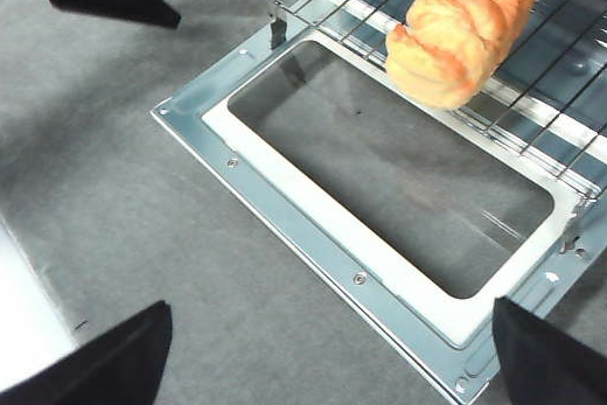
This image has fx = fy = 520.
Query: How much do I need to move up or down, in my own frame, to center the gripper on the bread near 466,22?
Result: Approximately 5.4 centimetres up.
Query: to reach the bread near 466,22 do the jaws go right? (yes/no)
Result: yes
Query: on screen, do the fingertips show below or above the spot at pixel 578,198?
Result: The fingertips appear below the spot at pixel 578,198 in the 2D image.
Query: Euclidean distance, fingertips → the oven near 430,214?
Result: Around 24.3 centimetres to the oven near 430,214.
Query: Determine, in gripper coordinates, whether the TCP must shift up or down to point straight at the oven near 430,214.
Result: Shift down.
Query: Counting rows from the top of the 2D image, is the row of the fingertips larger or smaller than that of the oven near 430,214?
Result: The row number is larger for the fingertips.
